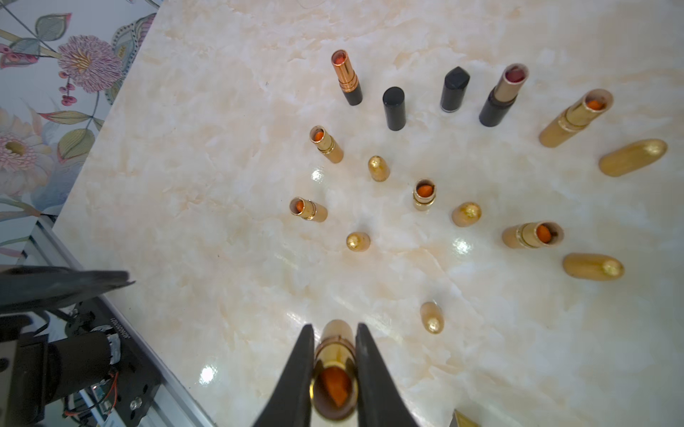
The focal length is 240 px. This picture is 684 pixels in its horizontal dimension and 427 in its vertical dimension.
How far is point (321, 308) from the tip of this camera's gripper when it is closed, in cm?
17.2

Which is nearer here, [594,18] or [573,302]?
[573,302]

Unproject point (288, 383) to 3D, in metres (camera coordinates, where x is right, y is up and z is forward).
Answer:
(-0.013, -0.047, 0.067)

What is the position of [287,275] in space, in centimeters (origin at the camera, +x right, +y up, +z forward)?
(-5.4, -7.6, 27.6)

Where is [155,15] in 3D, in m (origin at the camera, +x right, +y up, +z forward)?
(-0.357, 0.353, 0.477)

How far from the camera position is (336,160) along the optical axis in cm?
26.9

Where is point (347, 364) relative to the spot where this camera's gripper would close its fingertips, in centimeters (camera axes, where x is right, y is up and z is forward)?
(0.4, 0.2, -1.7)

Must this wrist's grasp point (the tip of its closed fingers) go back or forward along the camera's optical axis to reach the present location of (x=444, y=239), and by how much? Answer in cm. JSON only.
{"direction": "forward", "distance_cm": 13.6}

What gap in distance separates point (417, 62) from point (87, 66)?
0.567 meters

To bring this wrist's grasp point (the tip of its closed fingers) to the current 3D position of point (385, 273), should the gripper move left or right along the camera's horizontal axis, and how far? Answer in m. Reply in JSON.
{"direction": "right", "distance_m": 0.052}

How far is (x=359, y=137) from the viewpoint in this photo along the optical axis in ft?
0.908

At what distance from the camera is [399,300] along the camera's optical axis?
0.768 ft

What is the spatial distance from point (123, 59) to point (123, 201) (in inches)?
11.00

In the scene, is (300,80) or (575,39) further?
(300,80)

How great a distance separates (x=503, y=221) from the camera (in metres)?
0.218

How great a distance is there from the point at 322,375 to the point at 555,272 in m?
0.227

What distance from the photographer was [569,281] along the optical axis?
0.196 metres

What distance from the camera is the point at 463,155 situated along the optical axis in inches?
9.38

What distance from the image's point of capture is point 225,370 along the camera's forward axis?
28.0 cm

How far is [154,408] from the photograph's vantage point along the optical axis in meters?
0.303

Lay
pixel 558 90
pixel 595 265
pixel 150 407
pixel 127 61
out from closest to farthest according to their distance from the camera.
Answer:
pixel 595 265
pixel 558 90
pixel 150 407
pixel 127 61

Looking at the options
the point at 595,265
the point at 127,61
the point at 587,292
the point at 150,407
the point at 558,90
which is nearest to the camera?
the point at 595,265

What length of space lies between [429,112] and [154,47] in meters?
0.500

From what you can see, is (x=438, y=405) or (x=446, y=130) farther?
(x=446, y=130)

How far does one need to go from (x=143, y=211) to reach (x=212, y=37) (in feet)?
0.922

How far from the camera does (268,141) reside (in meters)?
0.318

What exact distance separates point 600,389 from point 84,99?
2.560ft
